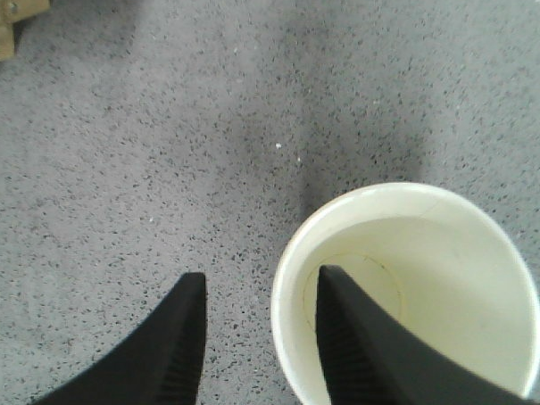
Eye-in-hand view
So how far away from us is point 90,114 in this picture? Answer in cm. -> About 30.2 cm from the camera.
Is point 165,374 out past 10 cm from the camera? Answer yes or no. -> no
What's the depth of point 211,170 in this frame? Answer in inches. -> It's 11.5 in away.
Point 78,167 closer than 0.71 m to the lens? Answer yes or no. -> yes
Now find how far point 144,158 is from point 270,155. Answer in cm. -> About 8.4 cm.
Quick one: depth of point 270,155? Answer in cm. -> It's 29.2 cm away.
